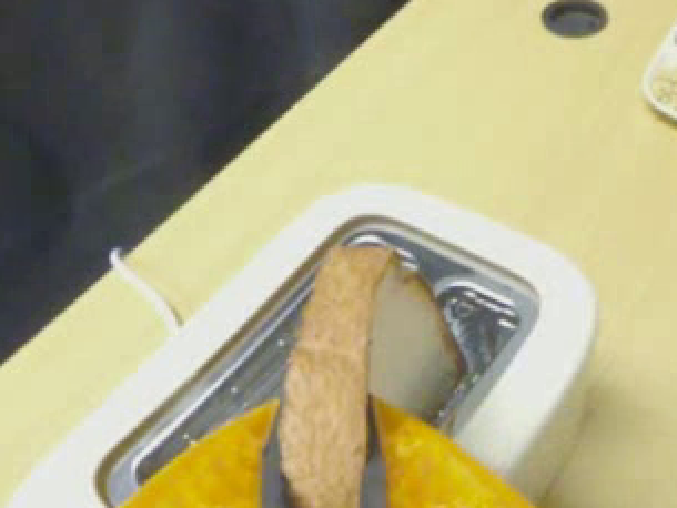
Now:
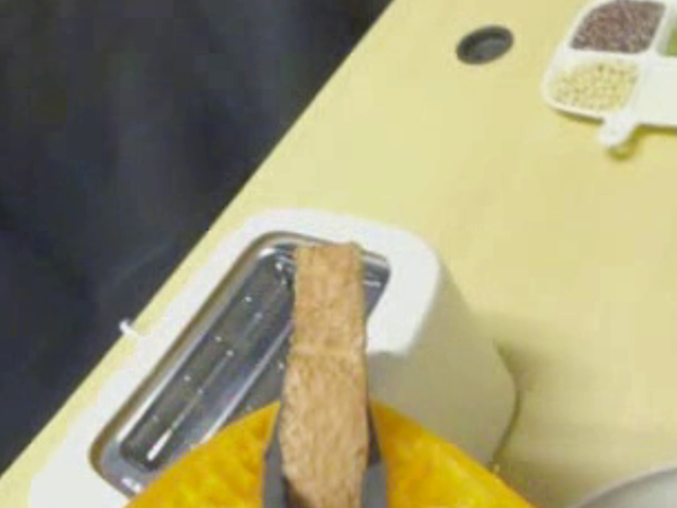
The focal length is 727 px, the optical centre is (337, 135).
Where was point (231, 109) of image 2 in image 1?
[266, 21]
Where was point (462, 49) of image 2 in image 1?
[549, 16]
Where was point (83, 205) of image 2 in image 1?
[79, 106]
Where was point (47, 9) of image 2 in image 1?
out of view
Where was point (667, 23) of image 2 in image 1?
out of view
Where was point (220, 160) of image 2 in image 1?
[244, 74]
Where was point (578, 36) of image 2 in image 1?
out of view
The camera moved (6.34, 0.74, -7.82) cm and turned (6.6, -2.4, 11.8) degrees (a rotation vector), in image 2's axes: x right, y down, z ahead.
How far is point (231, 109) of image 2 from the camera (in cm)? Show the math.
Match in image 1: (266, 21)
Lens distortion: too large to triangulate
Depth by eye ≈ 87.8 cm
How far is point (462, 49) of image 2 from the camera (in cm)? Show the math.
Match in image 1: (549, 16)
Lens distortion: too large to triangulate
Depth by eye ≈ 67.7 cm
